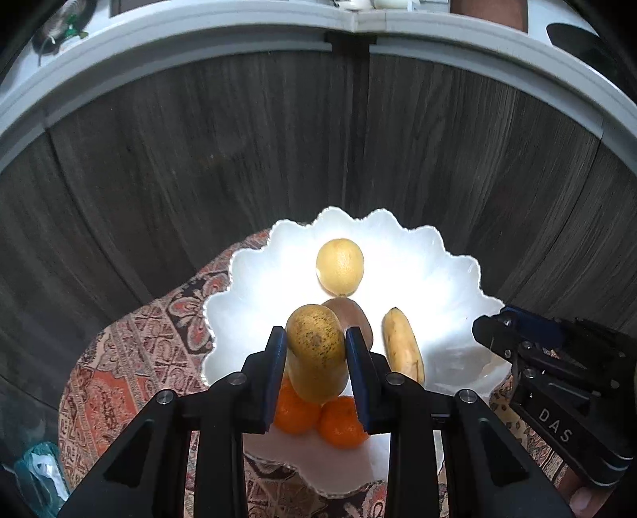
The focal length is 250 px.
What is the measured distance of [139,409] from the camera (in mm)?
182

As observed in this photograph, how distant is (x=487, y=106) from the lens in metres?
0.190

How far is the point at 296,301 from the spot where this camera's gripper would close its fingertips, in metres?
0.139

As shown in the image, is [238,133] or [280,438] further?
[238,133]

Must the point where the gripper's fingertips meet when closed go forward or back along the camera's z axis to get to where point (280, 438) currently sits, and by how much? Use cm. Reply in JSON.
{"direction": "forward", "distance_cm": 2.3}

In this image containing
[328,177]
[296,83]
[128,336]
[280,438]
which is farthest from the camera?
[328,177]

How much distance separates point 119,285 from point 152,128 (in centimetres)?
22.3

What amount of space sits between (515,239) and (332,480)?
1.140ft

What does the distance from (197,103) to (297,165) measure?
7.89 inches

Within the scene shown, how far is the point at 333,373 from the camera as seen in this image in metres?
0.116

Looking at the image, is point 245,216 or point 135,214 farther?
point 245,216

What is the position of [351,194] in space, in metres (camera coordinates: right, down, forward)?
(0.073, -0.157, 0.487)

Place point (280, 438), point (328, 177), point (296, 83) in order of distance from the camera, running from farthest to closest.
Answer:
point (328, 177) > point (296, 83) > point (280, 438)

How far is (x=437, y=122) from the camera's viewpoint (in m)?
0.261

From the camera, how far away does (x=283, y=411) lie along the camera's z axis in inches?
6.30

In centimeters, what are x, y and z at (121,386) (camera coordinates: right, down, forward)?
(-22.6, 13.5, 19.4)

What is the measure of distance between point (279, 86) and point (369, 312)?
0.321 metres

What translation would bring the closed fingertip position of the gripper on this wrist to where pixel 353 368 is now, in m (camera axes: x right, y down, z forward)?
(0.015, 0.004, -0.040)

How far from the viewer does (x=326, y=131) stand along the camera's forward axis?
0.373 metres

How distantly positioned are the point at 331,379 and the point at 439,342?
171 millimetres

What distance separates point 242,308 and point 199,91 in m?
0.257

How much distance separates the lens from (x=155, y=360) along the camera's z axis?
8.80 inches

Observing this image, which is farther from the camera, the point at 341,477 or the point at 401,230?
the point at 401,230

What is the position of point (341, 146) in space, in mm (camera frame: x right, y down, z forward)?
(48, -233, 416)

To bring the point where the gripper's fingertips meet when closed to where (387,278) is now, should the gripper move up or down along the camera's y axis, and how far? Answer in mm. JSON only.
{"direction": "up", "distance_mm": 26}

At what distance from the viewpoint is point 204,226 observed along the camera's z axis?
1.087 feet

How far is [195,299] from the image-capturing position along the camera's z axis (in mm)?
281
